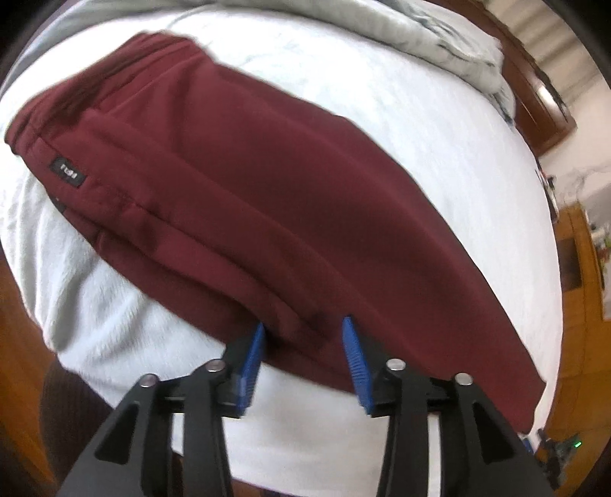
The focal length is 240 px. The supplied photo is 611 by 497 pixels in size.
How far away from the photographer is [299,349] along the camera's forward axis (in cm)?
12.7

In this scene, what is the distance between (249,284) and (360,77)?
13.72 inches

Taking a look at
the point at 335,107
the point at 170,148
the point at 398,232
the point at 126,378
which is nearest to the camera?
the point at 126,378

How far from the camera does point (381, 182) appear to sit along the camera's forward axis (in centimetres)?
16.8

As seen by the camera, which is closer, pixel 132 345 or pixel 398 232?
pixel 132 345

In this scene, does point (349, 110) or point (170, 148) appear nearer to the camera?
point (170, 148)

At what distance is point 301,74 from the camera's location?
21.7cm

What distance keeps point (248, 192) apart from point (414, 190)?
14.6 cm

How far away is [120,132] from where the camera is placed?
4.43 inches

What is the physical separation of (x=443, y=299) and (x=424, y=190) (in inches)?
5.46

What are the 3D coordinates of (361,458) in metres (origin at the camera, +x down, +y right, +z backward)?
(0.149, 0.044, -0.128)

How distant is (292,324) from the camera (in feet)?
0.410

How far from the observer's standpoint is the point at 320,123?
6.86 inches

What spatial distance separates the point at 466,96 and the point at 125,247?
1046 mm

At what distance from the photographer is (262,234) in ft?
0.406

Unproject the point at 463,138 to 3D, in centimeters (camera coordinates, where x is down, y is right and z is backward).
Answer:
(-26.8, 34.8, -37.3)

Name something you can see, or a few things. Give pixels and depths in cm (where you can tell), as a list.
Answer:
- wooden headboard [535,103]
- pants [237,199]: 12.6 cm

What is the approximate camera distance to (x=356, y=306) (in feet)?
0.441
